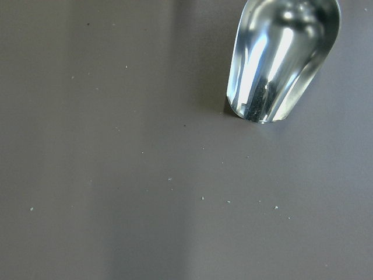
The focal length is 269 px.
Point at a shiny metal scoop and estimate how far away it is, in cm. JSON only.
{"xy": [282, 58], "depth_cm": 28.3}
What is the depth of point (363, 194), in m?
0.29
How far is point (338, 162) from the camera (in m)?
0.29
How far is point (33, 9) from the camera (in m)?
0.32
